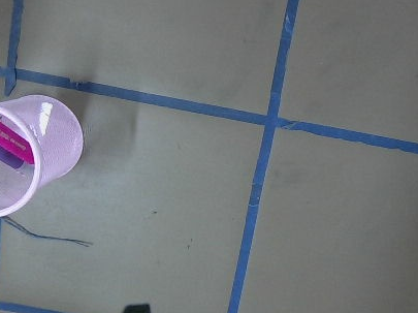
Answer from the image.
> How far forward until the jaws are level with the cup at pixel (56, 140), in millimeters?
Approx. 245 mm
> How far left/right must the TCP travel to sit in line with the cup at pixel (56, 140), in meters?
Left: 0.182 m
